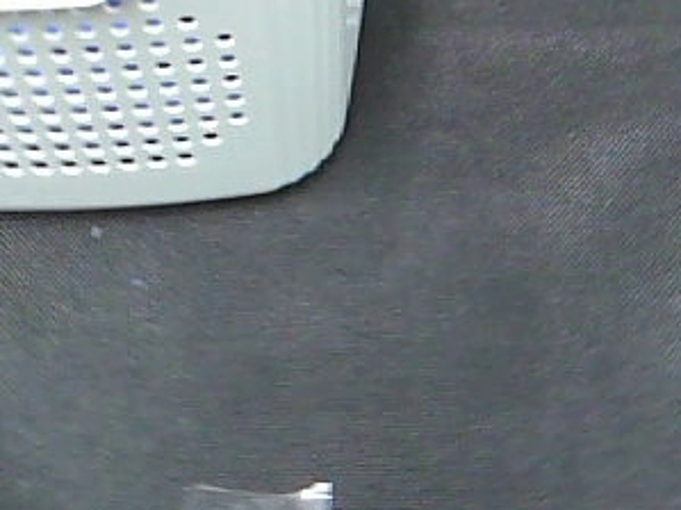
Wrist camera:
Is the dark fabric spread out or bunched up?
The dark fabric is spread out mostly flat.
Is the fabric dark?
Yes, it's dark grey.
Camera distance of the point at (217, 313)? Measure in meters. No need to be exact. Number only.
0.41
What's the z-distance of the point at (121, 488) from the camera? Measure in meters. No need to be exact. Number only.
0.38
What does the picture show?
It shows the corner of a pale grey-green container with rows of small holes on a dark grey fabric surface, with a bit of something clear and shiny at the bottom edge.
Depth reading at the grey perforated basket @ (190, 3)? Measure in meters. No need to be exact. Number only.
0.32
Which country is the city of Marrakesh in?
Marrakesh is in Morocco.
